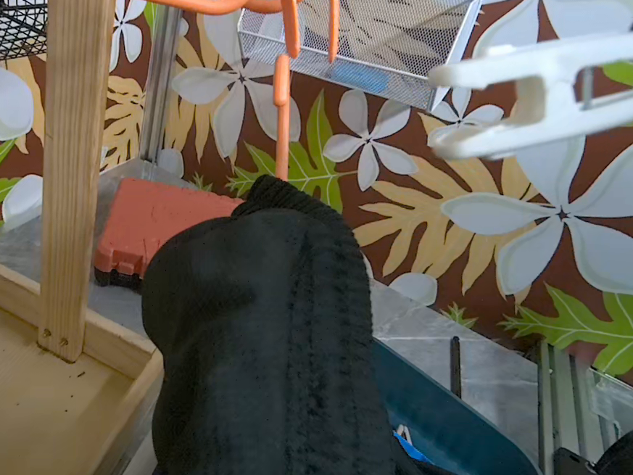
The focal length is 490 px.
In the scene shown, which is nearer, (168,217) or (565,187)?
(168,217)

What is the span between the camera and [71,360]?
1.554 ft

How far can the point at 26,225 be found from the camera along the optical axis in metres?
0.620

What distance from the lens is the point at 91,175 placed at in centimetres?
37.8

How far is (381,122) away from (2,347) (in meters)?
0.592

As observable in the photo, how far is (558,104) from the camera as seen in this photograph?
12.2cm

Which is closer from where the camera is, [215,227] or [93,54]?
[215,227]

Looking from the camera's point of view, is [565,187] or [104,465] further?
[565,187]

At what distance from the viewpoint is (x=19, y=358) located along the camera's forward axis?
0.455 metres

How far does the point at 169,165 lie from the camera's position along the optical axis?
940 mm

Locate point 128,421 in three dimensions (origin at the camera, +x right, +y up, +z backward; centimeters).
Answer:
(-16.9, -15.5, -40.9)

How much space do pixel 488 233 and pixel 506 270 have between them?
0.199 ft

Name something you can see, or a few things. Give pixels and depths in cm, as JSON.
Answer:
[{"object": "white clothespin", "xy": [563, 88], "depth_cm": 12.2}]

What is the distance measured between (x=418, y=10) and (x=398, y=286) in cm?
40.6

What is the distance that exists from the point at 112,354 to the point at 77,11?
314 millimetres

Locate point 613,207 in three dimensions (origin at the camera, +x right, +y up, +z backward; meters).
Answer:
(0.366, 0.035, -0.725)

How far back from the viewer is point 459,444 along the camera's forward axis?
57.0 cm

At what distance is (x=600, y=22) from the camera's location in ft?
2.120
